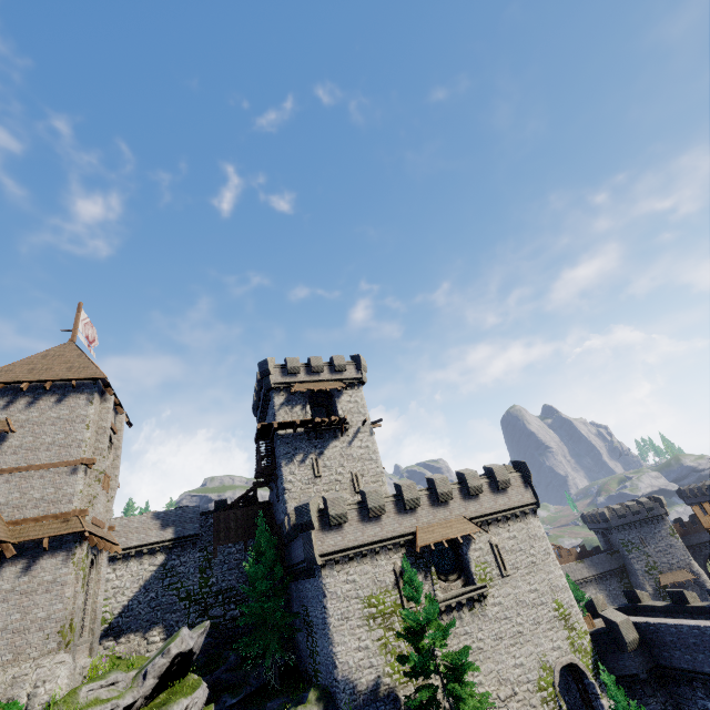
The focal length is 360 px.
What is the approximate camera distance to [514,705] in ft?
74.1

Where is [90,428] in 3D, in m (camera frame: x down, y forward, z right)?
(4.48, 21.58, -16.08)

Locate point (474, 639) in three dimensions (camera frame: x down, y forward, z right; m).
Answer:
(19.39, 24.19, 8.13)

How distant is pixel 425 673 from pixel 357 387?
23.9 metres

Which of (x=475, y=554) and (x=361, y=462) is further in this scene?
(x=361, y=462)

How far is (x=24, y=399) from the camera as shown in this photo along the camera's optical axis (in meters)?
21.2

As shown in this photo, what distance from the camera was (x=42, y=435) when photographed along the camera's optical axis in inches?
808

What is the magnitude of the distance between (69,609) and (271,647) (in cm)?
1416

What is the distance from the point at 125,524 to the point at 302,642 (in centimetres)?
1876

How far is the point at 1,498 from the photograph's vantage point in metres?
18.5

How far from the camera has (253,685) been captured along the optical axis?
26.1 m

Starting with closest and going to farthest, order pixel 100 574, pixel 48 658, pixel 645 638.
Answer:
pixel 48 658 < pixel 100 574 < pixel 645 638

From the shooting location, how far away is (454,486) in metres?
29.4

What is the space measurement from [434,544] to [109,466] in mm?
23996

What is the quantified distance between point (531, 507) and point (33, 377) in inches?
1490

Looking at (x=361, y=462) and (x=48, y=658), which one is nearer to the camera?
(x=48, y=658)

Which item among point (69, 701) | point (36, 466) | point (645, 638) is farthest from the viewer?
point (645, 638)

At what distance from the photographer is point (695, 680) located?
23.8 metres

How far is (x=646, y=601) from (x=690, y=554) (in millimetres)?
51900

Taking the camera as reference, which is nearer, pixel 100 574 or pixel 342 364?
pixel 100 574

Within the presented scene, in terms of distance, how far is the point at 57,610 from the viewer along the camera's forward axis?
16875 millimetres

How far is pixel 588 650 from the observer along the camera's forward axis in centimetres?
2594

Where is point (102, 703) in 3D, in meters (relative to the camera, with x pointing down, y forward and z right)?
(15.56, 15.83, -11.25)
